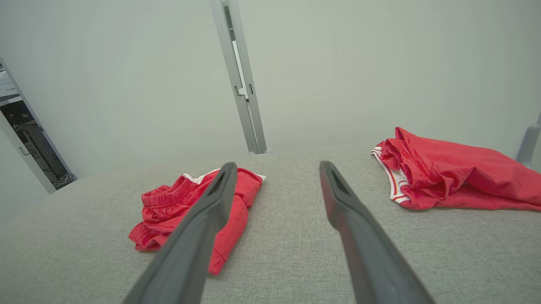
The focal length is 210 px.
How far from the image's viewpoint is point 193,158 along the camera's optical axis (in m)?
0.908

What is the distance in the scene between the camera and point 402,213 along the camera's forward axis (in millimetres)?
272

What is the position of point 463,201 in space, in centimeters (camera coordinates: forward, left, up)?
(26.0, -24.5, -6.3)

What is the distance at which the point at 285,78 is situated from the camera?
70.5 centimetres

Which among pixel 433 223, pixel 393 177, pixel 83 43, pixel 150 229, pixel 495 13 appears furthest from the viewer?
pixel 83 43

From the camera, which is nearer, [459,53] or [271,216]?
[271,216]

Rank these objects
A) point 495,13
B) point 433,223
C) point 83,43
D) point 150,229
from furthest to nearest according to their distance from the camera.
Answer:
point 83,43 → point 495,13 → point 150,229 → point 433,223

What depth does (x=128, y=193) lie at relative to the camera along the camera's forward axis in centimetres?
44.0

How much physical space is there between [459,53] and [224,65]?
730 mm

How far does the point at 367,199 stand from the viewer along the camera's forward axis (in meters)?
0.305

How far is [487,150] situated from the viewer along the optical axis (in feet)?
1.112

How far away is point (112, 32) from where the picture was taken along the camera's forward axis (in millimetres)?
712

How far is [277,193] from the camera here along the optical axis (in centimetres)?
35.0

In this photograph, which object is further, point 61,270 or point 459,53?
point 459,53

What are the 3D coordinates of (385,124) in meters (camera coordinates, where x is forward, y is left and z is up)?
(0.728, -0.400, 0.096)

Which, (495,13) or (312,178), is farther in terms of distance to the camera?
(495,13)

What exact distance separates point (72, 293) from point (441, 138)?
998 millimetres

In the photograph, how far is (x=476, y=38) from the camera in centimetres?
58.0

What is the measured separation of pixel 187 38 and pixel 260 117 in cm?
36.0

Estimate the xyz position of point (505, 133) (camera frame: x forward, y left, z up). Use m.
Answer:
(0.686, -0.809, 0.064)

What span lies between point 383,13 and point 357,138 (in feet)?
1.280

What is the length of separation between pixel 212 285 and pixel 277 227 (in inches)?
4.04

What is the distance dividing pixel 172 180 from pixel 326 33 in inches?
23.45
